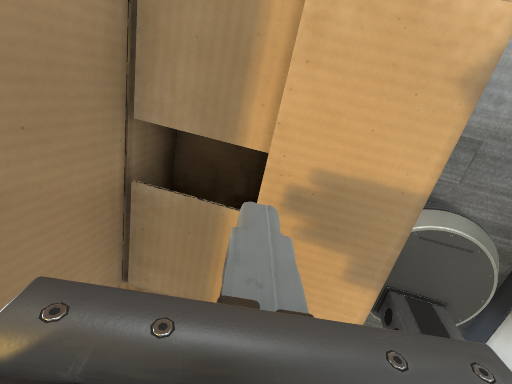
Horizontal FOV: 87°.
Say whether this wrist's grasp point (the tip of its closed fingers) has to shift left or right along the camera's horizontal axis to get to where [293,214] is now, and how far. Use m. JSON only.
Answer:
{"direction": "right", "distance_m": 0.027}

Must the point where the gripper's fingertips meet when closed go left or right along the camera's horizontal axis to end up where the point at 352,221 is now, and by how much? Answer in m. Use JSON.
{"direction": "right", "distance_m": 0.067}

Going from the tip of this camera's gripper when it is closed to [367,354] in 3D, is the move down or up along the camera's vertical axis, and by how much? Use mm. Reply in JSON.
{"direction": "down", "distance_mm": 20}

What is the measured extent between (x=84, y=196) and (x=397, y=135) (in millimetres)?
204

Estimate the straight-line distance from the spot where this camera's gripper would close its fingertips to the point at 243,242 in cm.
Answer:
4.4

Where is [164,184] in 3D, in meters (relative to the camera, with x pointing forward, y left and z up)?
(0.286, 0.097, 0.008)

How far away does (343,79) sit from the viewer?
157mm

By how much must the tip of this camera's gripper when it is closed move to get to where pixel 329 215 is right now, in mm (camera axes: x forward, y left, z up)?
(37, -51, -1)

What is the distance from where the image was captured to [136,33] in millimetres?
174

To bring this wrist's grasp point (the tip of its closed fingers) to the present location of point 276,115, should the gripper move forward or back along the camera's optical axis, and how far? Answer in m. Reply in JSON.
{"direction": "forward", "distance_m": 0.024}

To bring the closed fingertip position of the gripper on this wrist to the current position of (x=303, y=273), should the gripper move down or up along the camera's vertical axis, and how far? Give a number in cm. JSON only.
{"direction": "down", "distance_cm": 4.8}

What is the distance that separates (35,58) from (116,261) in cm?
16.5

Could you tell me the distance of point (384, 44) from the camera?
0.15 m

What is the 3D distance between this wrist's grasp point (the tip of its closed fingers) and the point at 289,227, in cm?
5.3

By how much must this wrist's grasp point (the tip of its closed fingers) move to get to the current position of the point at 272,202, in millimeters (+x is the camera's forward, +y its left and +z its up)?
(41, -11, 8)

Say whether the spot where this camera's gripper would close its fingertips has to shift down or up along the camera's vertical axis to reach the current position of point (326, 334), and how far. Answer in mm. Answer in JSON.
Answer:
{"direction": "down", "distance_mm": 17}

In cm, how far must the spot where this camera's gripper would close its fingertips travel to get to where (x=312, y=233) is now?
6.2

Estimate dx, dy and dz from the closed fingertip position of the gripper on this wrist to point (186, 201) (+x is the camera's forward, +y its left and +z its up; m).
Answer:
(0.060, 0.055, 0.008)

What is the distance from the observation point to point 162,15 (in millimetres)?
167

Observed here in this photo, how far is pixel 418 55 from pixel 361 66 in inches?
1.15
